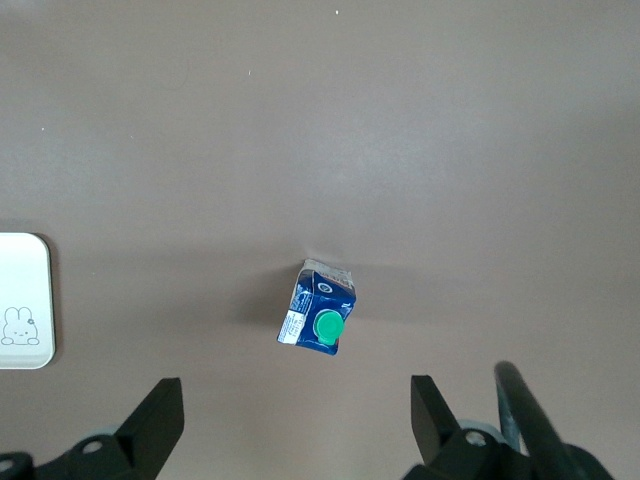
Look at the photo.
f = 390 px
Prompt: Along the direction of approach, how far does the green cap at column 330, row 324 lie ahead of the tips? Tell me briefly.
Response: Estimated 246 millimeters.

Prompt: Looking down from my wrist, is the green cap at column 330, row 324 off to my left? Answer yes or no.
Response: no

